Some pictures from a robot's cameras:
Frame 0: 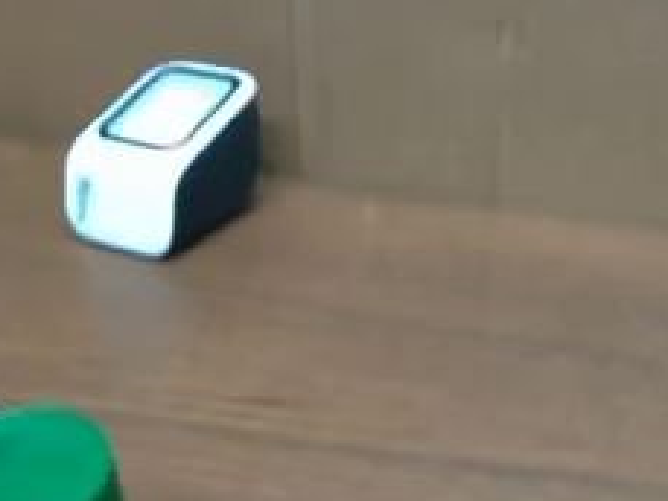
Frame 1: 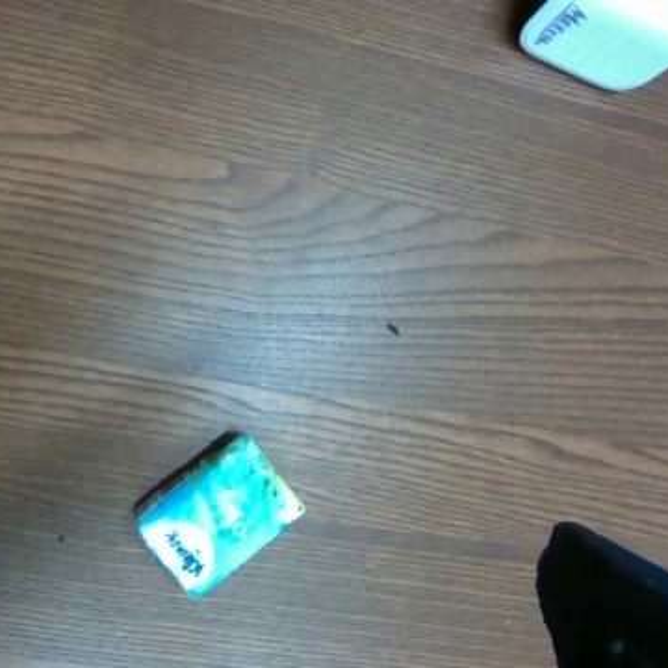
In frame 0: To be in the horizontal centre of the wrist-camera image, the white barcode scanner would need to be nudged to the right.
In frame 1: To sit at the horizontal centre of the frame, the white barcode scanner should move left.
